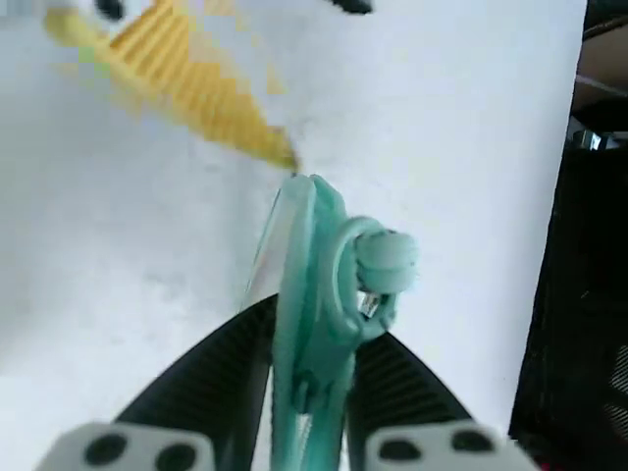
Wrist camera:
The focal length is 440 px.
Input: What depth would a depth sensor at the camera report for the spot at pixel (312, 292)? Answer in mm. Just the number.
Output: 114
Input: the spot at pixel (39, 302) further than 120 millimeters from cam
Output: yes
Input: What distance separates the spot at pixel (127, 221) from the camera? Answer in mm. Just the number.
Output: 276
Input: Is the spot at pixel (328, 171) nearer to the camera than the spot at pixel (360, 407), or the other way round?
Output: spot at pixel (360, 407)
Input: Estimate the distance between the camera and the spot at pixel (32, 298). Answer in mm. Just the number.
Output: 255
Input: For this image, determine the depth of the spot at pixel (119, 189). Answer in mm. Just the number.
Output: 271
